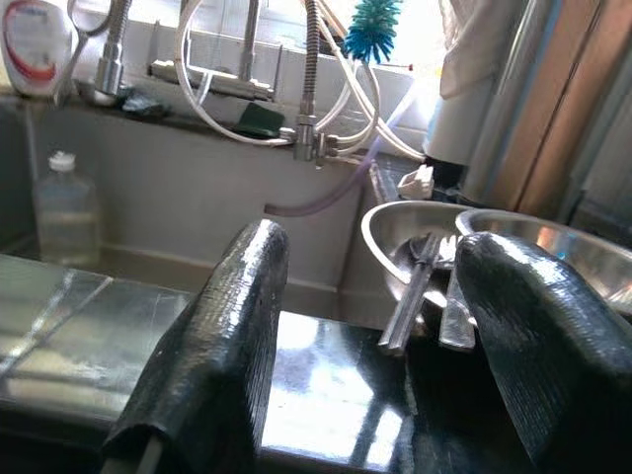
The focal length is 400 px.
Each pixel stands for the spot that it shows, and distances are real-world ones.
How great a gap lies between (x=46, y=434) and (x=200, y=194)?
1.639 feet

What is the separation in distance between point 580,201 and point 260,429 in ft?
1.520

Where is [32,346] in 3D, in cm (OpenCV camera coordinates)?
(-10.6, 4.3, 14.6)

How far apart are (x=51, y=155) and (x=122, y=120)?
133mm

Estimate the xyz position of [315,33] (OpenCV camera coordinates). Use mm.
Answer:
(-1, -216, 434)

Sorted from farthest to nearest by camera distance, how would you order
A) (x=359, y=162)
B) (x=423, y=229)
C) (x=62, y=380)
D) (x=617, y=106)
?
(x=359, y=162)
(x=617, y=106)
(x=423, y=229)
(x=62, y=380)

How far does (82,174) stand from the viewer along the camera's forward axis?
571 millimetres

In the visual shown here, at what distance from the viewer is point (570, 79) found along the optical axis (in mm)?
361

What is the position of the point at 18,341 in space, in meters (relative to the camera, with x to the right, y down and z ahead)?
(-0.112, 0.042, 0.147)

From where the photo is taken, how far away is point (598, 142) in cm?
37.5

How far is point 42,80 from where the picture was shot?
565 mm

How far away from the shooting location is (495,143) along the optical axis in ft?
1.316

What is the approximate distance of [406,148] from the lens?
0.550m

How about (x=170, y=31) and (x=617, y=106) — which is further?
(x=170, y=31)

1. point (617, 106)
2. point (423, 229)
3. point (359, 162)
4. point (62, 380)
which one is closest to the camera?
point (62, 380)

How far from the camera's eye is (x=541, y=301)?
67 mm

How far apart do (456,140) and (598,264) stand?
0.893ft

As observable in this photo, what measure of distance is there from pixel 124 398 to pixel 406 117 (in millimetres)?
546

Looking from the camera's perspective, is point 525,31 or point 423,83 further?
point 423,83

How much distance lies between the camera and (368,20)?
43.6 cm

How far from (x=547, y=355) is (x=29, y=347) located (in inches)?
6.57

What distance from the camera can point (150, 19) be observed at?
1.953 feet

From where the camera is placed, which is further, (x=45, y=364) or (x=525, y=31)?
(x=525, y=31)
